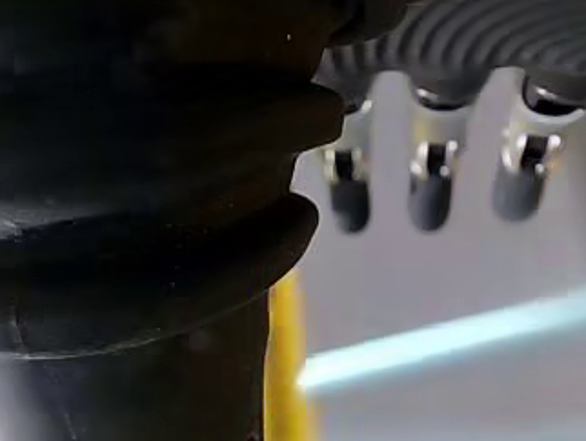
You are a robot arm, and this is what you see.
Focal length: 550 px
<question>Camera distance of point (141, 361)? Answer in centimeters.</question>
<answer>about 7.0 centimeters</answer>
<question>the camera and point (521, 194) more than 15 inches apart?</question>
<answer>nope</answer>
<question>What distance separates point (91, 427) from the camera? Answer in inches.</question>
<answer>about 2.9 inches</answer>
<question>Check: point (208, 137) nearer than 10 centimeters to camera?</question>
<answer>yep</answer>
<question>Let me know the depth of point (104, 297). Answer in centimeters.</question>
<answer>about 6.2 centimeters</answer>
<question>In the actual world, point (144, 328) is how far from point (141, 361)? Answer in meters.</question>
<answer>about 0.010 meters</answer>
